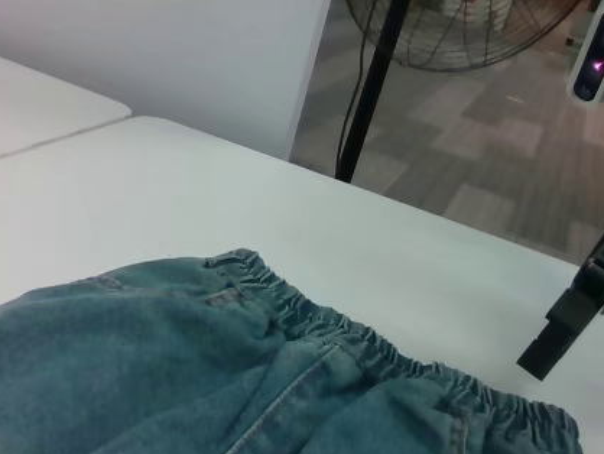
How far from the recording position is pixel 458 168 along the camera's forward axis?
323.1 cm

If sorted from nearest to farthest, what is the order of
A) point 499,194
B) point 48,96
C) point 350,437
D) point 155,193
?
point 350,437 → point 155,193 → point 48,96 → point 499,194

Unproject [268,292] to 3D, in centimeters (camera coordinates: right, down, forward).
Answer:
(-1.9, 3.7, 49.2)

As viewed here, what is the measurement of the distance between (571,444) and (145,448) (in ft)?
0.718

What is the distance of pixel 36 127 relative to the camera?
0.739m

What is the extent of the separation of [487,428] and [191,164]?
0.406 m

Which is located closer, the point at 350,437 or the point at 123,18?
the point at 350,437

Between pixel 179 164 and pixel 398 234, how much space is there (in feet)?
0.634

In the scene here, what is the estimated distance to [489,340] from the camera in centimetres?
57.8

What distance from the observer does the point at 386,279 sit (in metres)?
0.631

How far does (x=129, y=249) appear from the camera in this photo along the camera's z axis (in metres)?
0.571

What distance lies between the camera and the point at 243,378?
15.94 inches

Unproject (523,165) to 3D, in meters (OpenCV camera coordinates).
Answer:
(0.869, -0.240, 3.479)

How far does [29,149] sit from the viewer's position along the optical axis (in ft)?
2.274

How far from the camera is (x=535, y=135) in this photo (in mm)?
4025

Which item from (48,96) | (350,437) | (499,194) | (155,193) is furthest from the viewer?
(499,194)

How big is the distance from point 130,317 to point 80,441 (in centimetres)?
8.3

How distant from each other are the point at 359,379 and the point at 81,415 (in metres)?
0.148

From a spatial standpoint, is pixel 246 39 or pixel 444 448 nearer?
pixel 444 448

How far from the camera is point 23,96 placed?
809 mm

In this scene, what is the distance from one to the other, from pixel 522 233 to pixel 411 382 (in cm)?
236.6

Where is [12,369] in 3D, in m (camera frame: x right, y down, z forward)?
(-0.119, 0.059, 0.361)

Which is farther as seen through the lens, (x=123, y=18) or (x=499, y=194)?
(x=499, y=194)
